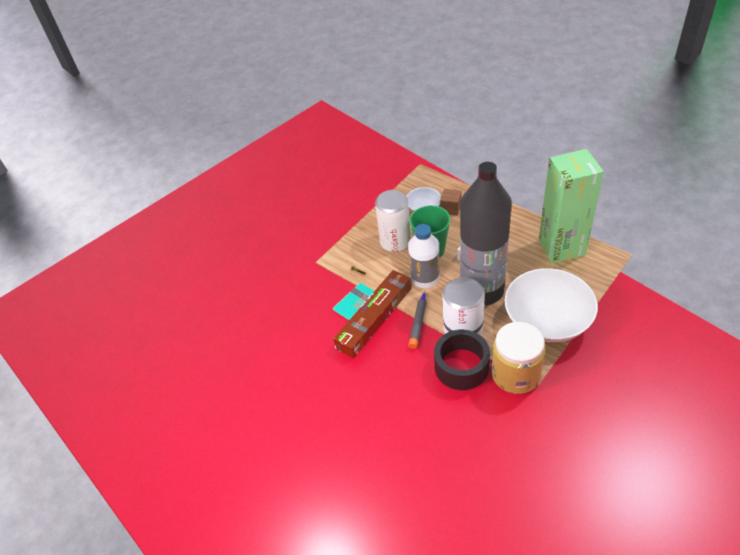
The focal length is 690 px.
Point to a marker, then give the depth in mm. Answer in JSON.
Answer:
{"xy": [417, 322], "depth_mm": 1302}

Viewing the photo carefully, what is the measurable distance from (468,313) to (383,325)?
0.635 feet

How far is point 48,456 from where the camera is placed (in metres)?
2.255

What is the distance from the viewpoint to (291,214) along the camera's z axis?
5.118ft

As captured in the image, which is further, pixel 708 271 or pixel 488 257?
pixel 708 271

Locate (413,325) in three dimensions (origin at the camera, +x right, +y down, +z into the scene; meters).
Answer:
(0.083, 0.090, 1.301)

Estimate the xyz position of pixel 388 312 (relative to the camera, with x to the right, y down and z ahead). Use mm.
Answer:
(37, 67, 1331)

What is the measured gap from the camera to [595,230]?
2682mm

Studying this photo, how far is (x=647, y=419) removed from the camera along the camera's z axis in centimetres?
115.1

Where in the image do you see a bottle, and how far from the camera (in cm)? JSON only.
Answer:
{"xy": [424, 257], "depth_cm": 130.9}

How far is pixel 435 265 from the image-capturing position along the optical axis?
4.387 ft

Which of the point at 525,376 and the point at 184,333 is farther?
the point at 184,333

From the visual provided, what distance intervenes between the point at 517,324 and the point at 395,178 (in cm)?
56.8

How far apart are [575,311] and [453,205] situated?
1.171 ft

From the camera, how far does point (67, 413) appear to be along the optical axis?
49.86 inches

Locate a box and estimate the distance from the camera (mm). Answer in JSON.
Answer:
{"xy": [569, 204], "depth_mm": 1271}

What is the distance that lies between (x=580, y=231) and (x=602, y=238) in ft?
4.616

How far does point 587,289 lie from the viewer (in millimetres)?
1271

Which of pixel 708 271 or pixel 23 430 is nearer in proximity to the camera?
pixel 23 430

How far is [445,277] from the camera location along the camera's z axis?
4.561 ft
